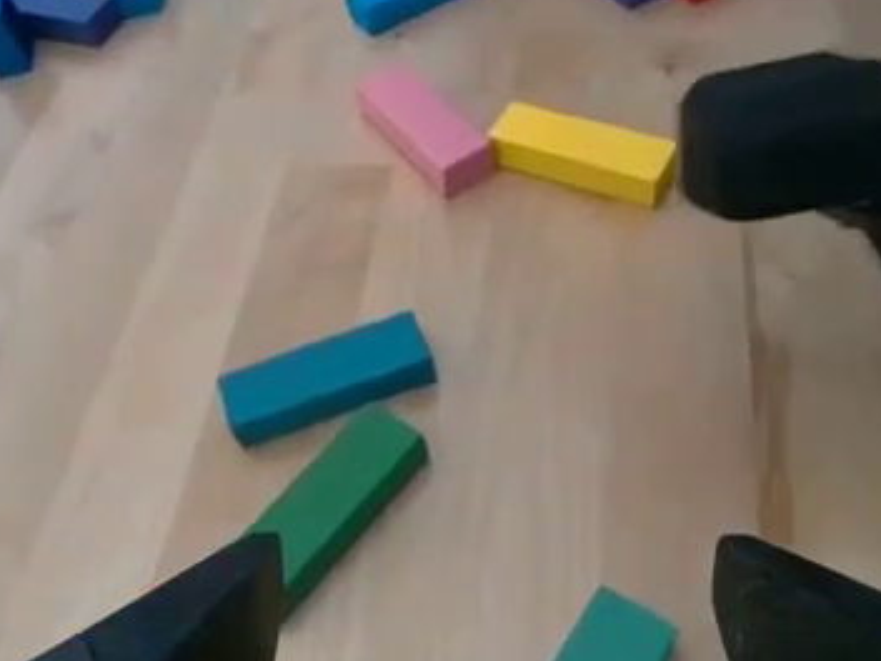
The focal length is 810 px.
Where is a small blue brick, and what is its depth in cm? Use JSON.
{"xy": [361, 366], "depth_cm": 27.7}
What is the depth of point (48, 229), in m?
0.358
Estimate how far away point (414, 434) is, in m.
0.260
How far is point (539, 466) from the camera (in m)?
0.263
